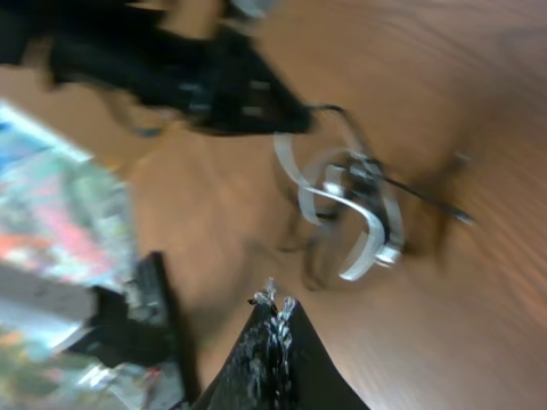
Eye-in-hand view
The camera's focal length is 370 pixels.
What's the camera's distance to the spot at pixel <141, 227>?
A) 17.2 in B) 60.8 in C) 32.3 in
C
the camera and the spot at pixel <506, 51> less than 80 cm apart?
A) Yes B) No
A
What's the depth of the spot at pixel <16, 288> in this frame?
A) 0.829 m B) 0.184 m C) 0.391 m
C
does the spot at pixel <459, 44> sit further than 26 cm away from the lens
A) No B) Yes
B
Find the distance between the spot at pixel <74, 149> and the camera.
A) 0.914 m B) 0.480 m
A
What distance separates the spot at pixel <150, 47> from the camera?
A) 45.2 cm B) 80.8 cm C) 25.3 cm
C
